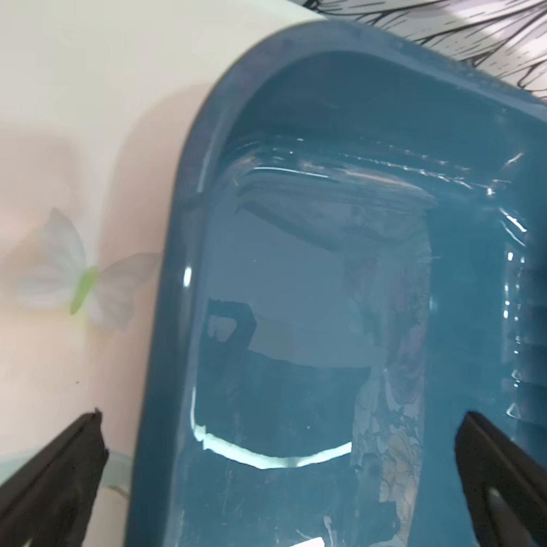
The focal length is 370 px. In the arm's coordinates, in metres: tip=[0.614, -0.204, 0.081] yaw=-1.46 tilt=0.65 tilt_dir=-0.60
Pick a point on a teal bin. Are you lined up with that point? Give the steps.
Teal bin: at (417, 267)
Where the gripper would land if it went straight down: (216, 359)
Error right in the image ≈ 0.112 m
Error up in the image ≈ 0.031 m
Image right, in the arm's axes = (cos(yaw), sin(yaw)) = (cos(-1.46), sin(-1.46)) = (0.111, -0.994)
Image up, in the arm's axes = (-sin(yaw), cos(yaw)) = (0.994, 0.111)
Move = error right × image right + error up × image up = 0.112 × (0.111, -0.994) + 0.031 × (0.994, 0.111) = (0.043, -0.108) m
Target = tip + move = (0.614, -0.204) + (0.043, -0.108) = (0.657, -0.312) m
Distance to move = √(0.043² + (-0.108)²) = 0.116 m
Lined up (within 0.02 m)? 0.116 ≥ 0.02, so no
